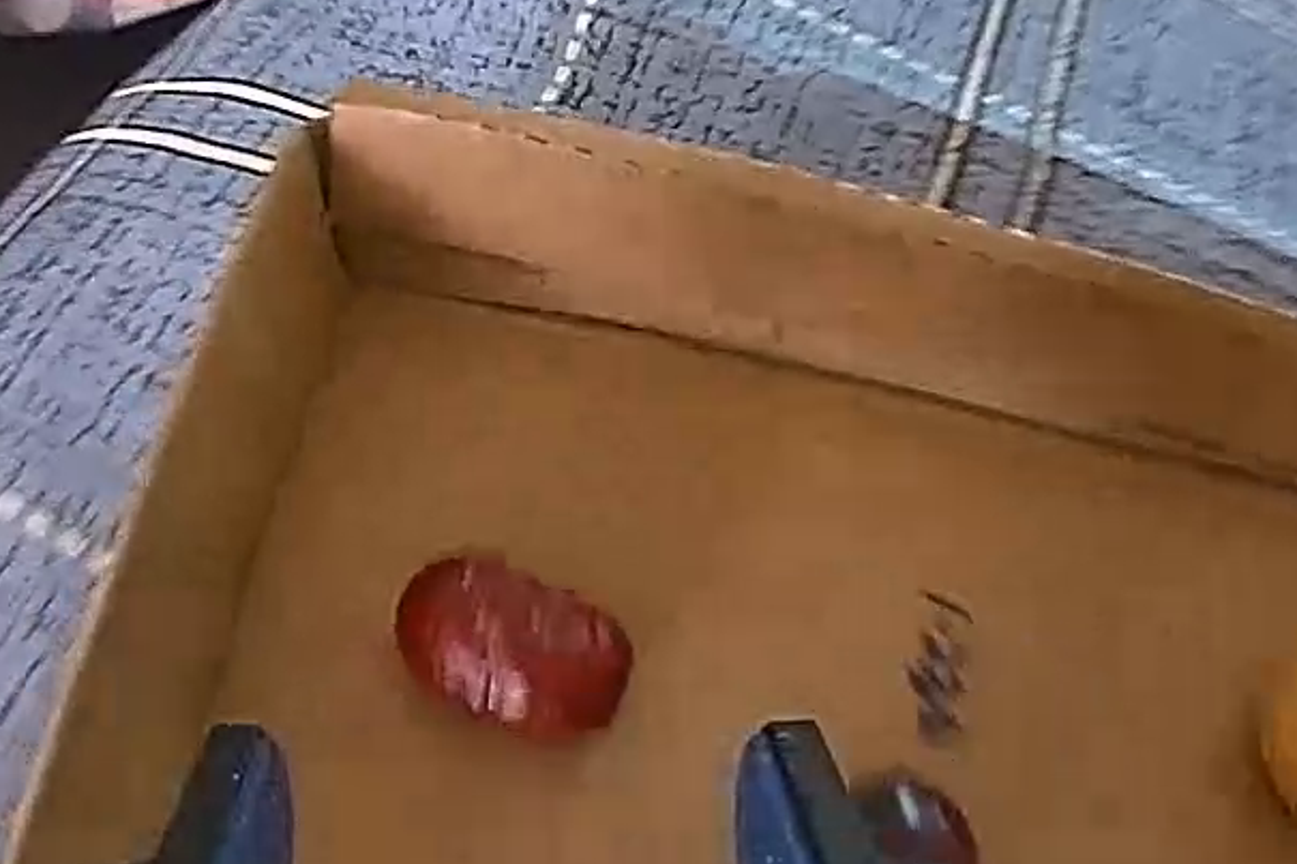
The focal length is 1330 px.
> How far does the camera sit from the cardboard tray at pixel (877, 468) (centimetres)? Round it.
Approx. 19cm
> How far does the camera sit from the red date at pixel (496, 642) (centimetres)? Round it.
Approx. 16cm
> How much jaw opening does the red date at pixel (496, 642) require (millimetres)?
Approx. 19mm
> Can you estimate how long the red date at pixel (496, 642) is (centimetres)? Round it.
Approx. 3cm
